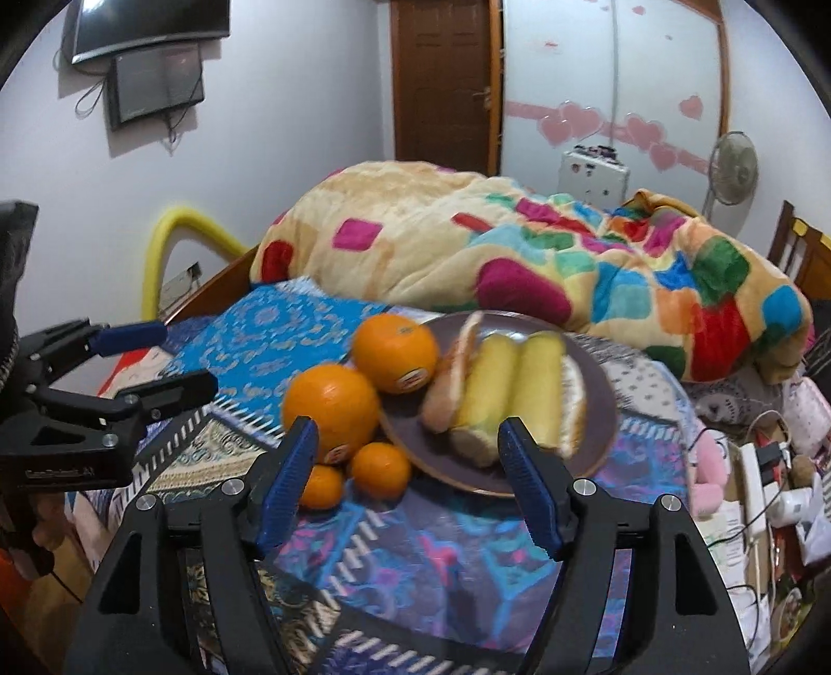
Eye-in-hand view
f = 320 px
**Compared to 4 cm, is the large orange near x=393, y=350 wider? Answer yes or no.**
yes

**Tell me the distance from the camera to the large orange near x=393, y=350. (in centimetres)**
21.1 cm

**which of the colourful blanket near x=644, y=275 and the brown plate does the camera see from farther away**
the colourful blanket

